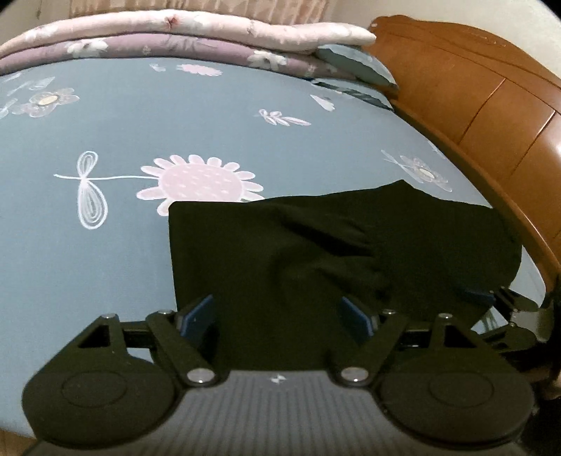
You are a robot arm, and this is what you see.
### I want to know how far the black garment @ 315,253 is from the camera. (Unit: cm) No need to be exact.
25 cm

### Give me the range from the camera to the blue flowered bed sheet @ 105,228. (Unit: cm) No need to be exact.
21 cm

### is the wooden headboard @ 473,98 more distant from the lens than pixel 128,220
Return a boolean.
true

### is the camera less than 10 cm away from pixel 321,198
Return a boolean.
false

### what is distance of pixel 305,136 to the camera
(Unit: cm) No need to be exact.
49 cm

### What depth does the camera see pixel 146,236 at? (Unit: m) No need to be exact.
0.22 m

